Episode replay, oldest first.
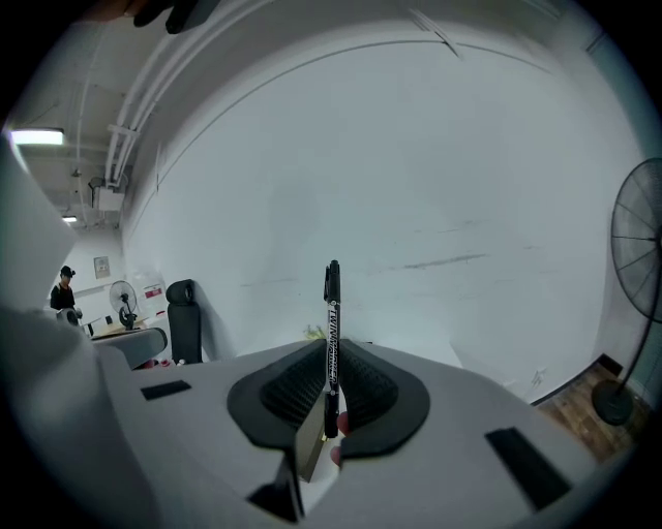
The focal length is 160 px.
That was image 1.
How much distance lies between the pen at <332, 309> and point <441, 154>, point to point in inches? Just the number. 25.1
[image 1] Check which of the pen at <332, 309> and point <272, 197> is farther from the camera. point <272, 197>
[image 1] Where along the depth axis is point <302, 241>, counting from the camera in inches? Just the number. 23.7
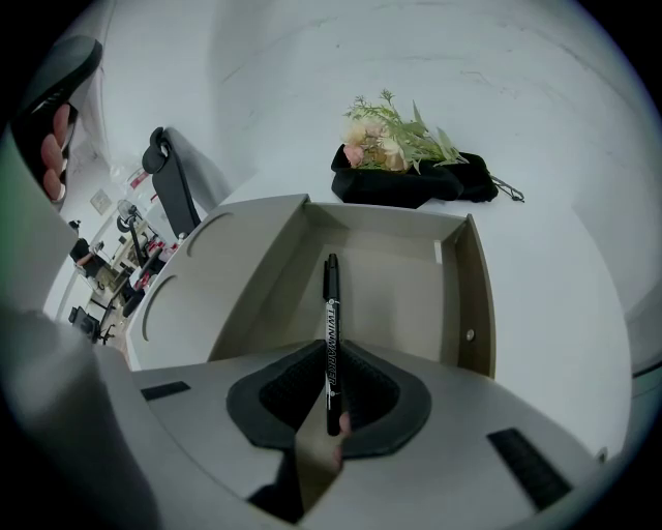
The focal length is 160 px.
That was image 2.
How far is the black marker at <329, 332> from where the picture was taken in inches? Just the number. 4.4
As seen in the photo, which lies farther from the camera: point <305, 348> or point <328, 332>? point <328, 332>
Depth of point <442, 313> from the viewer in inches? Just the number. 4.3
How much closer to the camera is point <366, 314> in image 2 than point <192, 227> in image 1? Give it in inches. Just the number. 28.0
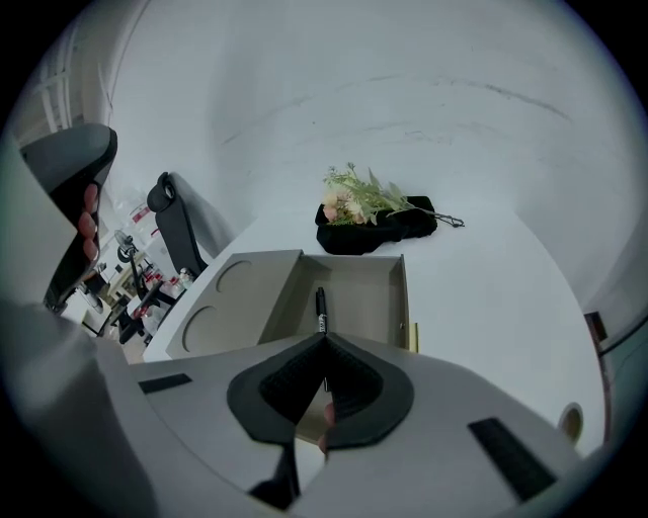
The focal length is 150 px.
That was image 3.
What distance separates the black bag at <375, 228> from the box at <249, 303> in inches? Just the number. 10.1
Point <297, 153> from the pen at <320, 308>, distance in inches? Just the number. 16.0
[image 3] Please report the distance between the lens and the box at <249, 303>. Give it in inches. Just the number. 8.2
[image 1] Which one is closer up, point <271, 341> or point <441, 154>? point <441, 154>
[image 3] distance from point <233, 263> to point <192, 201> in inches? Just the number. 29.5
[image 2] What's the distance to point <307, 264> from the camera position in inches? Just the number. 6.6
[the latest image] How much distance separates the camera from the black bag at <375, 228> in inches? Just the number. 11.3
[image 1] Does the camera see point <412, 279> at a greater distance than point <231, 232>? no
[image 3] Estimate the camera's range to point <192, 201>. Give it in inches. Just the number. 26.6
